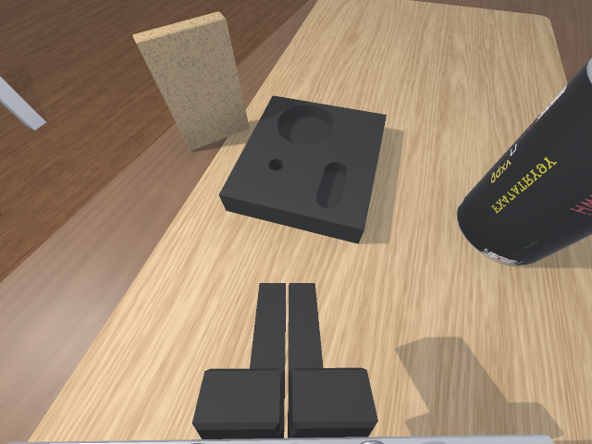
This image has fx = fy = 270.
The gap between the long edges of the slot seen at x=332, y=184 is 0.02 m.
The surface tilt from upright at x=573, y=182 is 0°.
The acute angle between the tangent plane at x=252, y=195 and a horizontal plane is 0°.
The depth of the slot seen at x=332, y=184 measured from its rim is 0.01 m.
